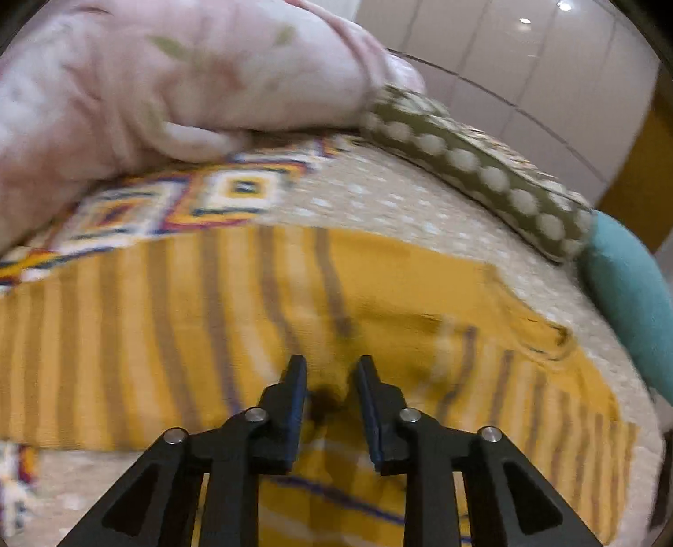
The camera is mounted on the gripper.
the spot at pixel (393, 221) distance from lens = 26cm
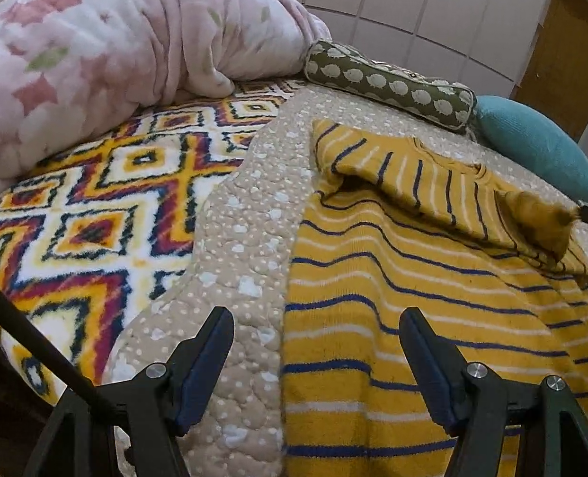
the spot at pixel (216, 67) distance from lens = 42cm
